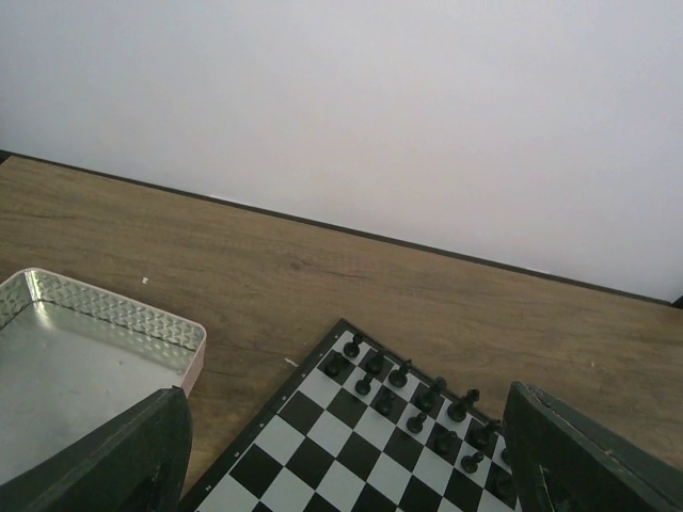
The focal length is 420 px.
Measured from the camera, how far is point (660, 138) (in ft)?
1.898

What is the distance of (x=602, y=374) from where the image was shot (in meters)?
0.566

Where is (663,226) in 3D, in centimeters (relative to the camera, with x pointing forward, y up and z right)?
(68.8, 5.5, 52.8)

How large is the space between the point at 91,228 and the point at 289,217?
0.263 metres

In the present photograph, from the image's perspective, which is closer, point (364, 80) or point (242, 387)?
point (242, 387)

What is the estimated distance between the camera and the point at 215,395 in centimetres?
38.2

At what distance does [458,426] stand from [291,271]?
262mm

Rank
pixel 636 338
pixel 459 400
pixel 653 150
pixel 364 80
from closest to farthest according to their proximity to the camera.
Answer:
pixel 459 400 < pixel 364 80 < pixel 653 150 < pixel 636 338

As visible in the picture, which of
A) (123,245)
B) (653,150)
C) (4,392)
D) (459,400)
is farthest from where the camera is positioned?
(653,150)

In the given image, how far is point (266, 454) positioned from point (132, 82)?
0.450 m

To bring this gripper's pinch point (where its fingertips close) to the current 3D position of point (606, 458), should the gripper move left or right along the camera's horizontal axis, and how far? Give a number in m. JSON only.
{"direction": "right", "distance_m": 0.038}

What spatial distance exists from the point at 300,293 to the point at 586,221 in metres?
0.487

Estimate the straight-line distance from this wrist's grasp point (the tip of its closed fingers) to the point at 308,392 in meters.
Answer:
0.317

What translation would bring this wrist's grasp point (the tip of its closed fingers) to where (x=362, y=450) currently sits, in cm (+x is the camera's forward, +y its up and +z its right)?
(27.5, -13.5, 1.4)

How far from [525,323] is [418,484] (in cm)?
32.2

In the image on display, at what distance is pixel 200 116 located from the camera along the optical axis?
533 millimetres

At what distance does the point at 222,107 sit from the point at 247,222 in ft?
0.494

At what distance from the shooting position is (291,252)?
55.7cm

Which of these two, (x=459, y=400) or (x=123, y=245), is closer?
(x=459, y=400)

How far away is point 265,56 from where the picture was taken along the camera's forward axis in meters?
0.487

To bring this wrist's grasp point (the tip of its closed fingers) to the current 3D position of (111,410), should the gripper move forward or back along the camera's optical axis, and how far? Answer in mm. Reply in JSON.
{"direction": "forward", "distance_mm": 248}

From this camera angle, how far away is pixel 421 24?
47.1 cm

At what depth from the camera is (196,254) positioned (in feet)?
1.651

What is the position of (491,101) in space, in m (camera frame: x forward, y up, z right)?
(0.535, 0.203, 0.187)

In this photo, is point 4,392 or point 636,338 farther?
point 636,338

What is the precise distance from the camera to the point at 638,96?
1.762 ft

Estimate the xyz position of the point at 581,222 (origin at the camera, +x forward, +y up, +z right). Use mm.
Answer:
(674, 60, 382)
